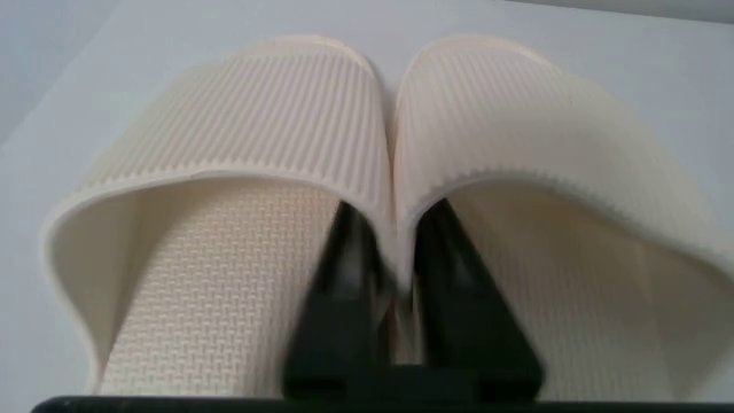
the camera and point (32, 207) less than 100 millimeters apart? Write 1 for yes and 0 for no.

0

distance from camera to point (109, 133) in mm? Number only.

192

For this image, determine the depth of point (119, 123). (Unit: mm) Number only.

192

